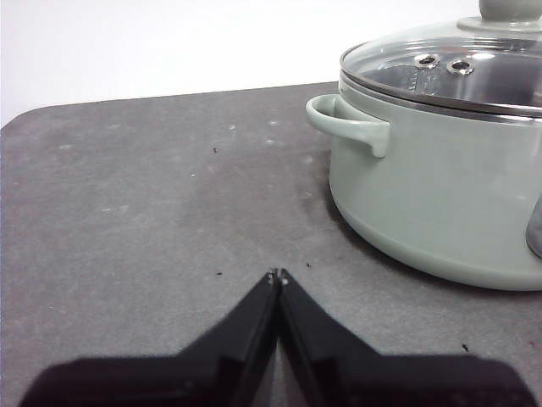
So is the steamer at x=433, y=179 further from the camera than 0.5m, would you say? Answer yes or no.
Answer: No
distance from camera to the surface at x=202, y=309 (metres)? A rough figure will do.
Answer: 0.28
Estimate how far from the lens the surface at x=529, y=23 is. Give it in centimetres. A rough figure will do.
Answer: 26
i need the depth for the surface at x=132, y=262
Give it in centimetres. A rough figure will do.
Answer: 33
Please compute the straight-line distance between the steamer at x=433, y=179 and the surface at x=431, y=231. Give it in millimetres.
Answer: 37
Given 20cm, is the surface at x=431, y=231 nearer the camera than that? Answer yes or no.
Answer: No
